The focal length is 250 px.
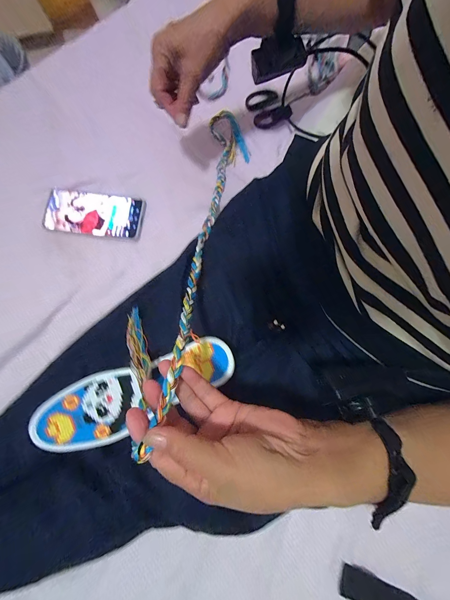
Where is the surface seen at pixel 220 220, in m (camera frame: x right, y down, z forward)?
(-0.007, -0.116, 0.362)

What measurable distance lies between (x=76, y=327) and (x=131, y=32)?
701mm

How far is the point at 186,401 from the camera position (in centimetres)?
21.6

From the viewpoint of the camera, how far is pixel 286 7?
278mm

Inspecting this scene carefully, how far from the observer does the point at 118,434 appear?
286mm

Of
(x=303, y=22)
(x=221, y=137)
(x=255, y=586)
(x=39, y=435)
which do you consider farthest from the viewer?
(x=221, y=137)

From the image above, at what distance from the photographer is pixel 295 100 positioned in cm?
46.0

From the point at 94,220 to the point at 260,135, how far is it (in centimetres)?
33.0

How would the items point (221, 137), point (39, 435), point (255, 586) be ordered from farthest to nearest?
point (221, 137) > point (255, 586) > point (39, 435)

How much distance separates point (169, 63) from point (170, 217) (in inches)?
7.76

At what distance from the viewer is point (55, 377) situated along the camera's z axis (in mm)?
349

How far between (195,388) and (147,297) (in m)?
0.201

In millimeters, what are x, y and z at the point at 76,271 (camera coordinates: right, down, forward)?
(-247, -48, 415)

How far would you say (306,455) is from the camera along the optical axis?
0.165 metres

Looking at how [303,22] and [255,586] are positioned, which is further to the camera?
[255,586]

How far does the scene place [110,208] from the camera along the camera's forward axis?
42.8cm

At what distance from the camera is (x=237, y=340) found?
12.57 inches

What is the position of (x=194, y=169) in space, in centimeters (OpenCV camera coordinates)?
(-5.4, -23.4, 44.7)

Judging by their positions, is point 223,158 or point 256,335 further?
point 223,158

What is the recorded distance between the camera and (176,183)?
0.446 metres

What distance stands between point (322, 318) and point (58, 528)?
376mm

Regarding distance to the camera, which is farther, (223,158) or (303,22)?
(223,158)

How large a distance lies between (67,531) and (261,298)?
1.102 feet
